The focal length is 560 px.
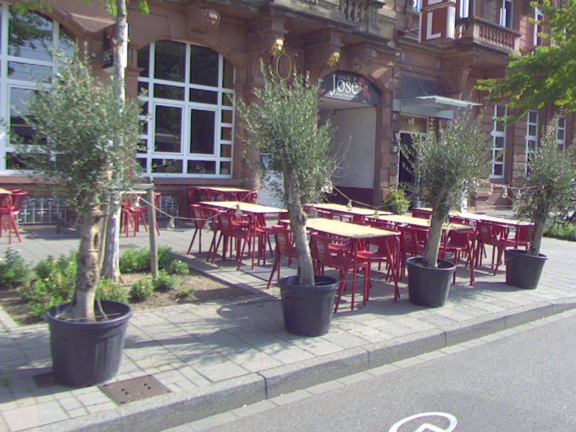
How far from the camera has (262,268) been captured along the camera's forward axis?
7.36 meters

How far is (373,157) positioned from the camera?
15986mm

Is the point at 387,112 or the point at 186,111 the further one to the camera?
the point at 387,112

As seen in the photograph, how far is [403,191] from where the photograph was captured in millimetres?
5808

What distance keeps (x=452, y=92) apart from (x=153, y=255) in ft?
42.2

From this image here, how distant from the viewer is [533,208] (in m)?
7.28

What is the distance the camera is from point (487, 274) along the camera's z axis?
7.77 m

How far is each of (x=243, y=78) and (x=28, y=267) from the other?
7.42m

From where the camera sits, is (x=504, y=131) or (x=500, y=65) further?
(x=504, y=131)

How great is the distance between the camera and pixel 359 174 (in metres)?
16.5

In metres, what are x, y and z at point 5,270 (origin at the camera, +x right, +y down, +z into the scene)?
(-2.96, 0.54, 6.20)

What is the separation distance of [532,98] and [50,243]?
35.8 ft

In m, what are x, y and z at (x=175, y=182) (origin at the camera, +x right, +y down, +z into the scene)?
(-2.35, -0.69, 12.01)

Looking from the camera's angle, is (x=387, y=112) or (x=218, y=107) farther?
(x=387, y=112)

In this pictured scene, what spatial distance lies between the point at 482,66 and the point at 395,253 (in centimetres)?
1317

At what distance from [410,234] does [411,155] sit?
1.22 metres

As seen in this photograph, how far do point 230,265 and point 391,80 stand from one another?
32.1 feet

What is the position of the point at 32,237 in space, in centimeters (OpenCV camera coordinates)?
(-394, 31, 904)

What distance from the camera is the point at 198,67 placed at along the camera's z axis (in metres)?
18.1

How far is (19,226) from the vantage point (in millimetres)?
10087

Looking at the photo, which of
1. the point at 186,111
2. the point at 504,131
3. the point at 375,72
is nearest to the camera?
the point at 186,111

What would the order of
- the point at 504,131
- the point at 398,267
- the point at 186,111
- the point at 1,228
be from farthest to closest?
the point at 504,131 → the point at 186,111 → the point at 1,228 → the point at 398,267

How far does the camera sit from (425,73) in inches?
652
